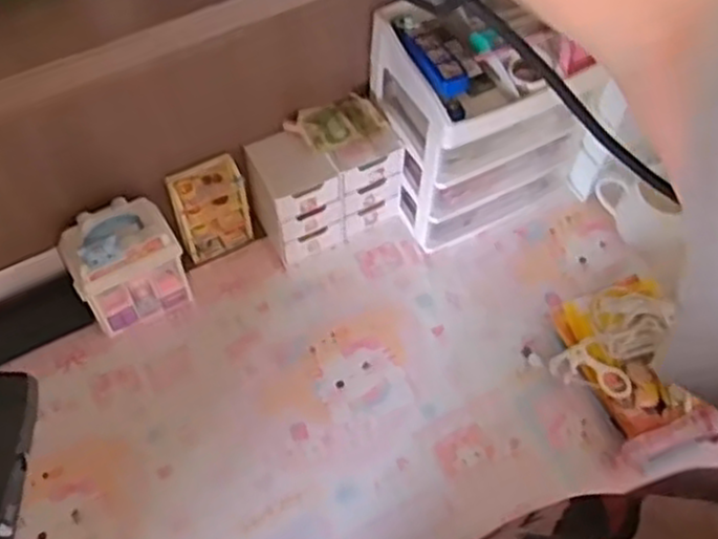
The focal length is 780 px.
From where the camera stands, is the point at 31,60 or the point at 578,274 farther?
the point at 578,274

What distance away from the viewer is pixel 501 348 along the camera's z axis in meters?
0.882

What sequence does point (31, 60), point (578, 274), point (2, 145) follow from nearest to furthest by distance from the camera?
point (31, 60) < point (2, 145) < point (578, 274)

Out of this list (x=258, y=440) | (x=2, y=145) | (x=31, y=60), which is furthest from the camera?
(x=258, y=440)

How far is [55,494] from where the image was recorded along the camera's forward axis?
0.776 m

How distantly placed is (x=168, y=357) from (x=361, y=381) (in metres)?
0.215

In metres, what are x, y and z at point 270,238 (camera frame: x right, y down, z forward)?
(-0.106, -0.036, 0.944)

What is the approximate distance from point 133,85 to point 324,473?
1.440ft

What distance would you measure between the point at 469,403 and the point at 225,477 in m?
0.269

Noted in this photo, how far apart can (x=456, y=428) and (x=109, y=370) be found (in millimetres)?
382

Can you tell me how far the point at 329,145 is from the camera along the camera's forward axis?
0.855 metres

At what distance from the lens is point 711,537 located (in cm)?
25.8

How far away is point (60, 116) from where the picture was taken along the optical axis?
0.766 metres

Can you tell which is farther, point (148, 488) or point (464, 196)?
point (464, 196)

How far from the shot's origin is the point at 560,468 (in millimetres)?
807

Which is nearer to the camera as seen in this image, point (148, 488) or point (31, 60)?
point (31, 60)

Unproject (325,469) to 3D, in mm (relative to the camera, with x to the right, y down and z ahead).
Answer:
(-35, 208, 802)

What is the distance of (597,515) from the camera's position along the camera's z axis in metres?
0.315

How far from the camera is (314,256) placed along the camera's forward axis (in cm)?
93.1

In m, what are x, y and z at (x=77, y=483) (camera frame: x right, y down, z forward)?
(-0.287, 0.218, 0.785)

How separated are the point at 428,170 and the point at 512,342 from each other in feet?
0.713

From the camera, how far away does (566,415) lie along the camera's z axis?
2.735 ft

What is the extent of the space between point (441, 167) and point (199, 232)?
0.291 meters
